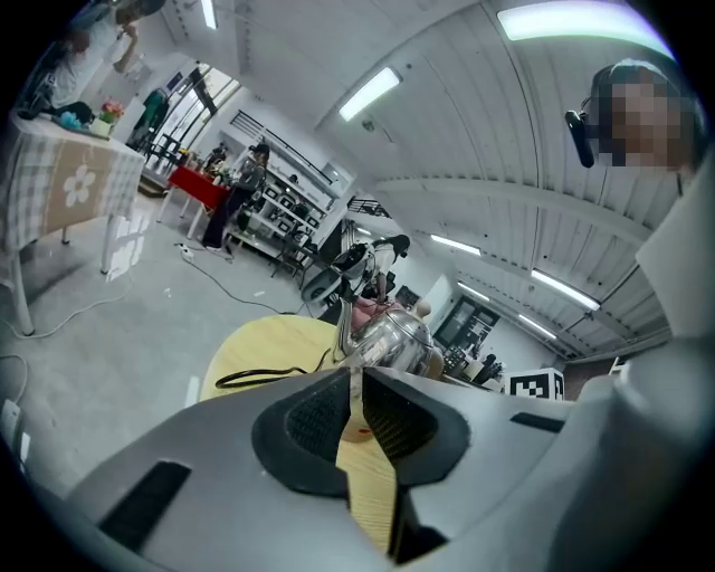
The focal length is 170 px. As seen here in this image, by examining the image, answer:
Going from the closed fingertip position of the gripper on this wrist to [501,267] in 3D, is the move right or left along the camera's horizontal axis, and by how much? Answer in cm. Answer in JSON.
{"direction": "right", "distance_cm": 301.4}

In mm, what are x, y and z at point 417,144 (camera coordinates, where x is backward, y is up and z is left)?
(-1971, 2061, -861)

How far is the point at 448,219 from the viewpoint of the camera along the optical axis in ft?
10.590

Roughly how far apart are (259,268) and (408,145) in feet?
9.789

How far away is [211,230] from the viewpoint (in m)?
1.788

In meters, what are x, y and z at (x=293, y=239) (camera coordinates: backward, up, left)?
(-2.830, 0.811, 1.155)

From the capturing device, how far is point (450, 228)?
3470 mm

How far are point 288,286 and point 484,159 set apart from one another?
3.245 meters

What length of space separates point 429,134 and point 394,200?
240.1cm

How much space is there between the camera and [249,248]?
9.166ft

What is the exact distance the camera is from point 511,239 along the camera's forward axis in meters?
2.283

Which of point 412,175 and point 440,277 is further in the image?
point 440,277

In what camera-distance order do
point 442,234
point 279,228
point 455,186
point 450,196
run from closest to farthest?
point 455,186, point 450,196, point 279,228, point 442,234

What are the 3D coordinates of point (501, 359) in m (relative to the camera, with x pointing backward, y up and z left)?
(-3.483, -1.974, -3.796)

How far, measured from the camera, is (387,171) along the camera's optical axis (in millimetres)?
3122

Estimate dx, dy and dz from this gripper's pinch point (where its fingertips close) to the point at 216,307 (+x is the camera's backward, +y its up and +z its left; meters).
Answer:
(-1.036, -0.134, 1.182)

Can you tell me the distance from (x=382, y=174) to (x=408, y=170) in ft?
2.800

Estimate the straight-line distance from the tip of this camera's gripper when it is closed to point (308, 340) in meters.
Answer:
0.332

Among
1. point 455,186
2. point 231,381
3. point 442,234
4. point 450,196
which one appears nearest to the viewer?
point 231,381

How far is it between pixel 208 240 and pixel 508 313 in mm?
6381

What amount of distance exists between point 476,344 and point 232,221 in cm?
618.6

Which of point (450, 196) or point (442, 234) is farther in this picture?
point (442, 234)

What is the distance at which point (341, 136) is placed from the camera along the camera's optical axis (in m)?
2.777

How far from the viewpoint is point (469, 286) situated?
4.319m

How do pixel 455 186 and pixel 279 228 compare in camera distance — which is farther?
pixel 279 228

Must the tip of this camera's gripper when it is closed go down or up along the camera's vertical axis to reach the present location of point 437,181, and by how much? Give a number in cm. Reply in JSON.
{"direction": "up", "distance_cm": 174.9}

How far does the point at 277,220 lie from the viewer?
2941 mm
